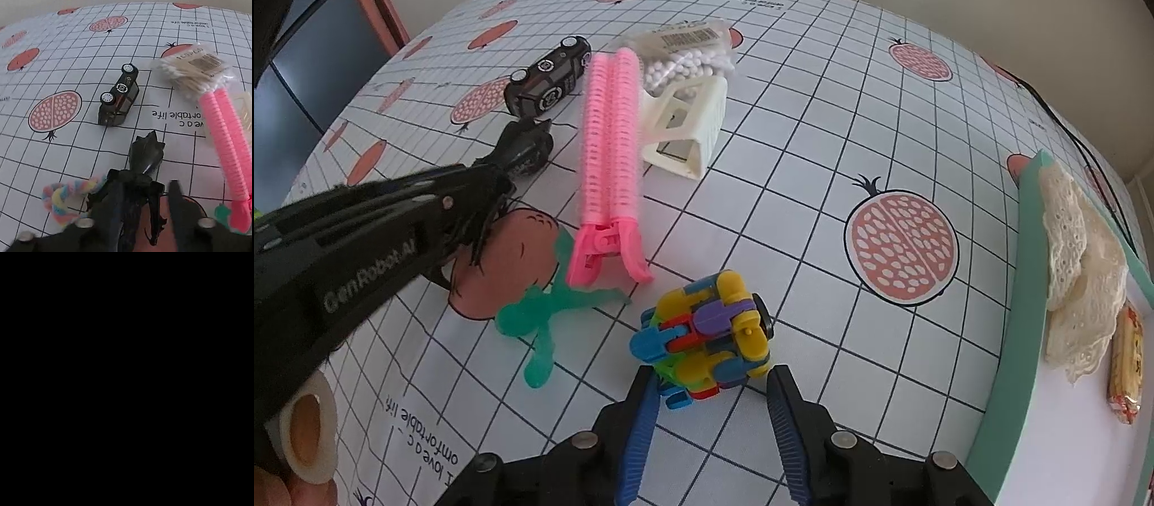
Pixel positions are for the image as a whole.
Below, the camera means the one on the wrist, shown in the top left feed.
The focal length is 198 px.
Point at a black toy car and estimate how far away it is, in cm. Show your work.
Pixel: (120, 96)
Edges: (109, 91), (133, 103)
Span in pixels = √((133 - 109)² + (103 - 91)²) = 27 px
Real span ≈ 2.6 cm
Depth = focal length · real span / span in pixels = 198 · 2.6 / 27 = 19.1 cm
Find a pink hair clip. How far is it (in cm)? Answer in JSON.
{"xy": [231, 145], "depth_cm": 12.7}
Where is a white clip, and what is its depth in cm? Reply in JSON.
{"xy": [250, 120], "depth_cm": 15.2}
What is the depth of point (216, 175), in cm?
16.0
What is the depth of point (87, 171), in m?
0.173
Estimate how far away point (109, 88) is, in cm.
22.6
